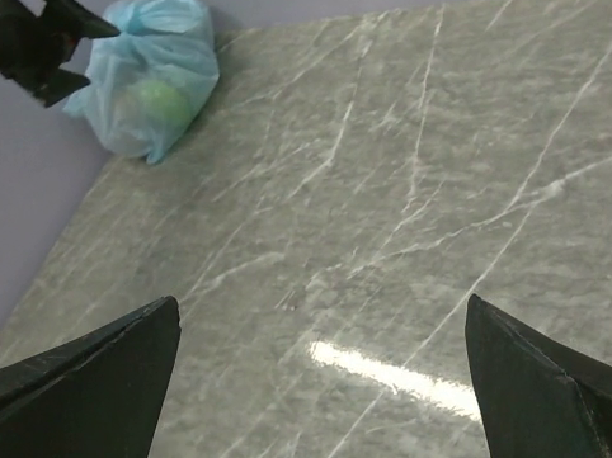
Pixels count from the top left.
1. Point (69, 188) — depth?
86.8 cm
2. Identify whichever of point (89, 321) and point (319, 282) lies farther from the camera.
point (89, 321)
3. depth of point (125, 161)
86.2 cm
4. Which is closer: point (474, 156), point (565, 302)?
point (565, 302)
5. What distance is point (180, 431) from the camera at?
52.0 cm
